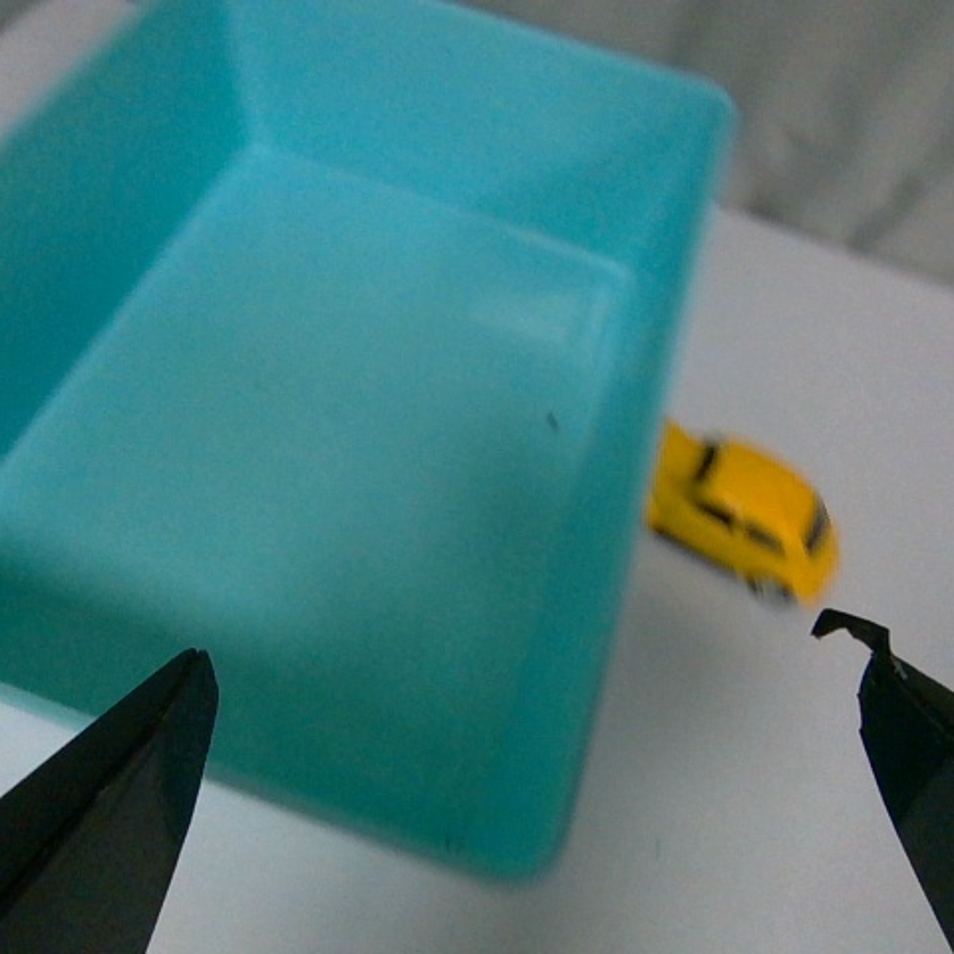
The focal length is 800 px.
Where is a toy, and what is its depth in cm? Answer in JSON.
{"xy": [742, 513], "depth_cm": 31.1}
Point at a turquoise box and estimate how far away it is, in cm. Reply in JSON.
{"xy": [293, 398], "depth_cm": 36.0}
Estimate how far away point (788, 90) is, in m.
0.369
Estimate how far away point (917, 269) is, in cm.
41.6
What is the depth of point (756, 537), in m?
0.313
